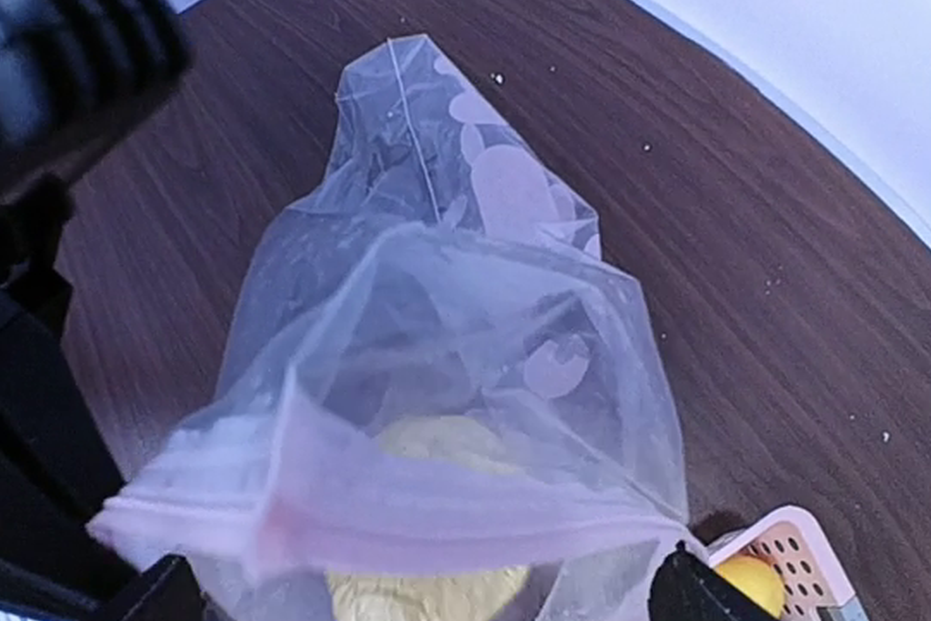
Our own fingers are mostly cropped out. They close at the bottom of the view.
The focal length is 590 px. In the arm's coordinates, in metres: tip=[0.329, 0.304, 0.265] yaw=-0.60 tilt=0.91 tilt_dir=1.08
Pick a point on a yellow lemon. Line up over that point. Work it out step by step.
Yellow lemon: at (747, 573)
Where the gripper would land: (484, 576)
Error right in the picture ≈ 0.136 m
Error up in the picture ≈ -0.014 m
Picture right, in the arm's axes = (cos(yaw), sin(yaw)) = (cos(-0.60), sin(-0.60)) = (0.825, -0.565)
Picture up, in the arm's axes = (-sin(yaw), cos(yaw)) = (0.565, 0.825)
Move = error right × picture right + error up × picture up = 0.136 × (0.825, -0.565) + (-0.014) × (0.565, 0.825) = (0.104, -0.088) m
New position = tip + move = (0.329, 0.304) + (0.104, -0.088) = (0.433, 0.216) m
Length of the move = √(0.104² + (-0.088)²) = 0.136 m
Lined up already (within 0.02 m)? 0.136 ≥ 0.02, so no
